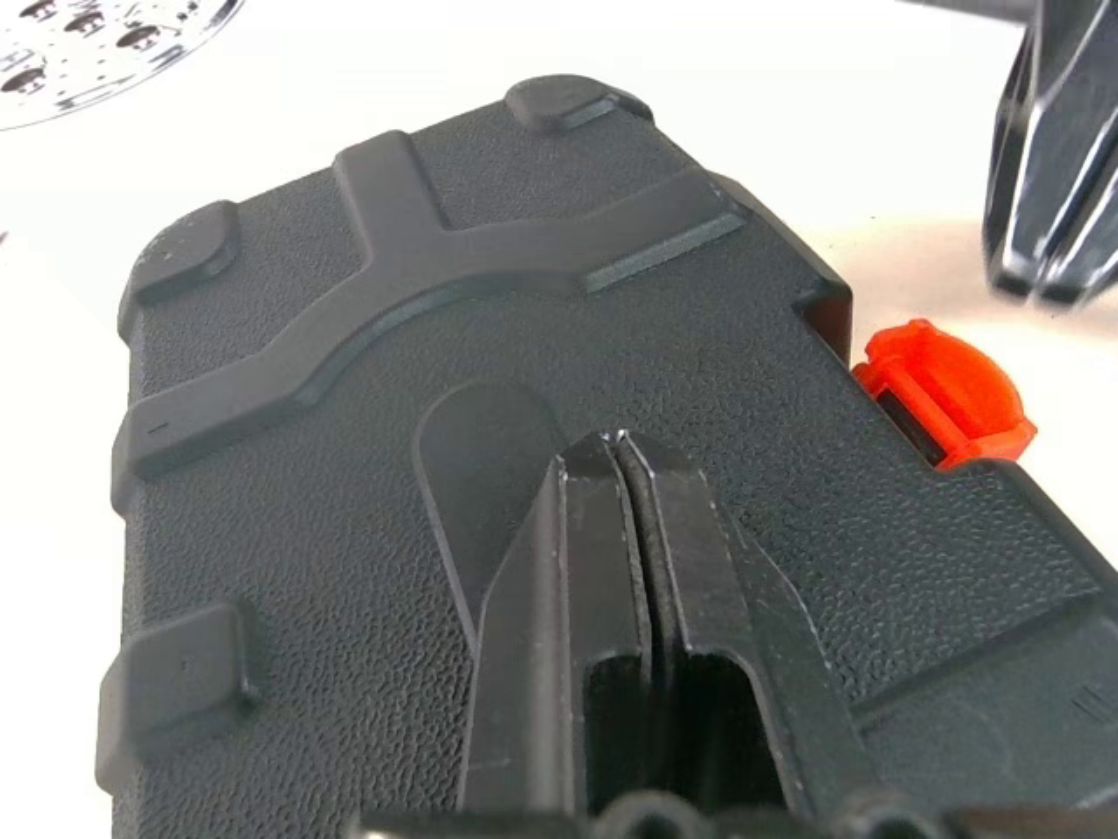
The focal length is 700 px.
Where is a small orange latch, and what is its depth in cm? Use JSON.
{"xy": [944, 394], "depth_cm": 10.8}
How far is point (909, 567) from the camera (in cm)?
9.7
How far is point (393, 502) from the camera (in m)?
0.113
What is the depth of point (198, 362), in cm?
14.3
